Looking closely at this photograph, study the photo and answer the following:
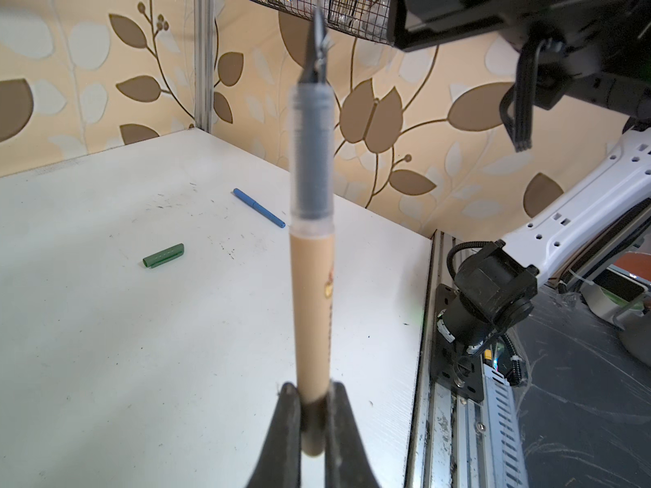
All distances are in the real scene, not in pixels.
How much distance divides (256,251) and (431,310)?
310 mm

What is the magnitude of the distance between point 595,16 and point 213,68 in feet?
2.727

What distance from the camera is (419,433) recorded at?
0.316m

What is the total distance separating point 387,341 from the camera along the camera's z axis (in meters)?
0.399

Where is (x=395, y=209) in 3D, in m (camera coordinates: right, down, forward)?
(0.182, -0.085, 0.723)

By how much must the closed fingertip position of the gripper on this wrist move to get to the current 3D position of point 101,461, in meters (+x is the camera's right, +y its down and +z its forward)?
(-0.184, 0.121, 0.127)

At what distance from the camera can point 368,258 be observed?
0.531 meters

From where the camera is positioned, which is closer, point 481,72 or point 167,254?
point 167,254

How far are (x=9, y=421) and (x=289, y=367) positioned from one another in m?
0.251

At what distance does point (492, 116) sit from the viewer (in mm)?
563

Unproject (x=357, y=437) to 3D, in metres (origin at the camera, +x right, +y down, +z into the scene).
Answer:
(0.008, 0.046, 0.070)

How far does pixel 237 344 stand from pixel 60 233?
0.305m

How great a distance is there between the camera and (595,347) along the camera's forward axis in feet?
1.692

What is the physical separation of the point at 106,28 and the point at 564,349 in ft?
3.272

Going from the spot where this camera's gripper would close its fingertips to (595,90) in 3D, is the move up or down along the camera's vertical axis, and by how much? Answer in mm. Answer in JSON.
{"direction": "up", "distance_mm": 140}

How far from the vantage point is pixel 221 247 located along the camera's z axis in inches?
17.38

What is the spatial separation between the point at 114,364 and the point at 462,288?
422 mm

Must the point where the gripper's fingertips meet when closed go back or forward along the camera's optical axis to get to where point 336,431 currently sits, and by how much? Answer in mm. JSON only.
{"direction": "back", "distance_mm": 23}

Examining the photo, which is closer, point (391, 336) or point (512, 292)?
point (512, 292)

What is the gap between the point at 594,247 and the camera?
580 millimetres

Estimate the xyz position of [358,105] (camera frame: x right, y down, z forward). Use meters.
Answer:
(0.077, -0.304, 0.645)

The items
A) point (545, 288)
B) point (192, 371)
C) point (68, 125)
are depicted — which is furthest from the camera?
point (545, 288)

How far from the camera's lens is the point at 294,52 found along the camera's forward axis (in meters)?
0.643

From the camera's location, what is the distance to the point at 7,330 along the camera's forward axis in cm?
26.8

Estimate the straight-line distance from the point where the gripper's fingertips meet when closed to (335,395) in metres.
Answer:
0.015

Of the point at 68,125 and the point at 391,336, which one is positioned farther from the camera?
the point at 68,125

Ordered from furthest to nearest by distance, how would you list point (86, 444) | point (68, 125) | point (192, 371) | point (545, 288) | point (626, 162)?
point (545, 288) → point (68, 125) → point (626, 162) → point (192, 371) → point (86, 444)
